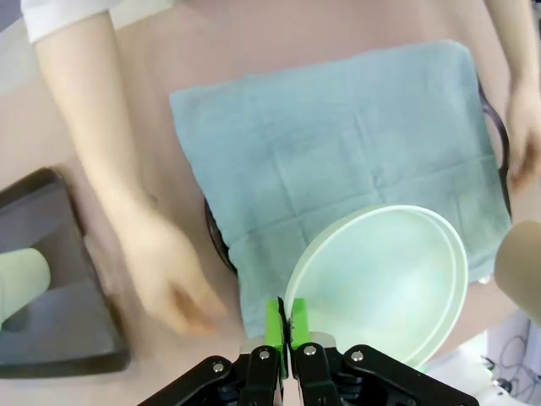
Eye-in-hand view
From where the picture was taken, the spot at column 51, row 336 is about 13 in away.
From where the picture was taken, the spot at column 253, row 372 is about 4 in away.
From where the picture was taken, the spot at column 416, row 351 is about 7 in away.
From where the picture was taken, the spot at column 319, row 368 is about 4 in away.
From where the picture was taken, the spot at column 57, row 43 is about 8 in away.
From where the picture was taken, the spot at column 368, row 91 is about 14 in away.
